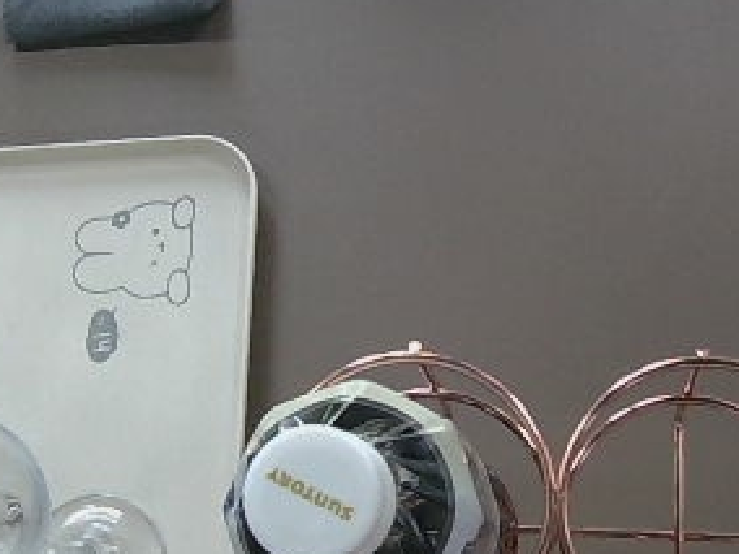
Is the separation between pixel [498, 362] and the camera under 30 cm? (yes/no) no
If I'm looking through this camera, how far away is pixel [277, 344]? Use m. Roughly 0.595 m from the viewpoint.
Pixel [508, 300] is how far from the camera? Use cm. Roughly 58.0 cm from the viewpoint.
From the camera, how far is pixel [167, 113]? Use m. It's roughly 0.655 m from the lens.
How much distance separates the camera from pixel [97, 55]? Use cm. It's about 67.9 cm away.
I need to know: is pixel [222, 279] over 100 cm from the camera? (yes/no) no
